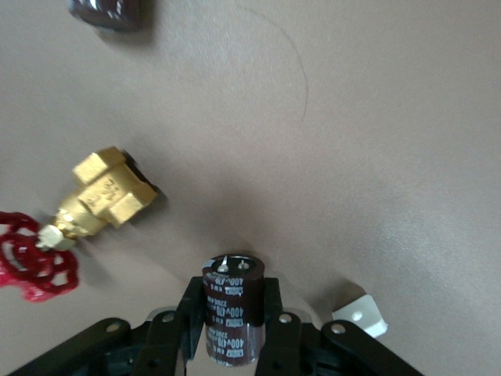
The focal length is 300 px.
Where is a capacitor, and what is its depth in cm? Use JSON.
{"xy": [233, 309], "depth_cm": 13.4}
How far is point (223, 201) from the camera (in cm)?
16.5
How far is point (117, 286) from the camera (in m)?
0.177
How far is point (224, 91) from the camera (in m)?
0.153
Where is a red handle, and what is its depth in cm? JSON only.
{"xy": [31, 262], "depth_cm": 14.1}
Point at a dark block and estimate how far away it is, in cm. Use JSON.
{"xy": [110, 12], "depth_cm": 12.7}
